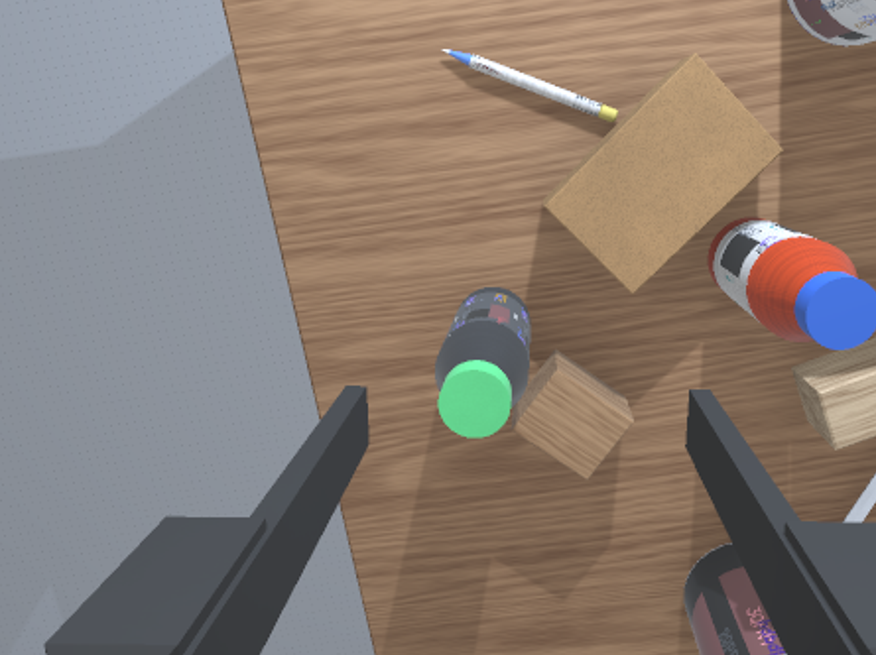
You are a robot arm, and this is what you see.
### L/R offset to the block near 571,416 from the tips? A rough figure will do.
1 inch to the right

### Need the left-right offset of the bottle near 794,284 wrt the fingertips. A rough figure will do.
4 inches to the right

### Camera distance of the box near 662,174? A rough figure will do.
14 inches

### What is the current distance between the fingertips and the block near 861,392? A rough figure will do.
11 inches

### what's the side-to-side gap from the fingers to the box near 662,174
A rough figure will do.
3 inches to the right

### Which vertical way does the arm shift, in its camera's picture, to aim straight at the pen near 536,85?
up

### Is the closest approach of the TCP's axis to the surface at 591,288 within 1 inch?
nope

### Gripper needs to go left or right to reach the bottle near 483,362?
left

